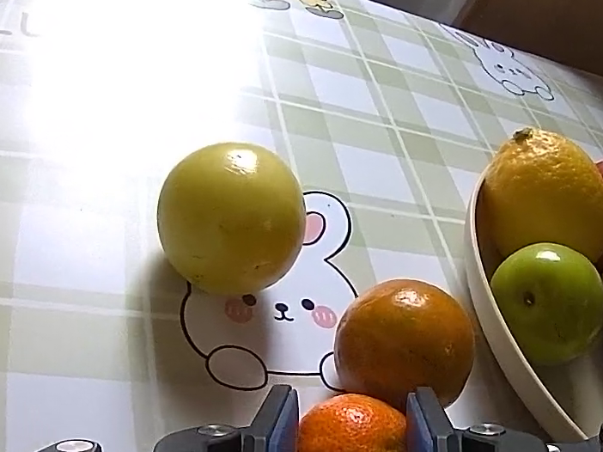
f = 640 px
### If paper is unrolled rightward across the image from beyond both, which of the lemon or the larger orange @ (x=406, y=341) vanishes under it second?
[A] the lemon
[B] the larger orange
[A]

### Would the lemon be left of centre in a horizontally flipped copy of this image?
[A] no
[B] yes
[B]

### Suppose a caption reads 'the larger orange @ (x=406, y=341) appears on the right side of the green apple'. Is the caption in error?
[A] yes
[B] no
[A]

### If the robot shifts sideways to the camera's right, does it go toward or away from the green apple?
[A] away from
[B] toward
[B]

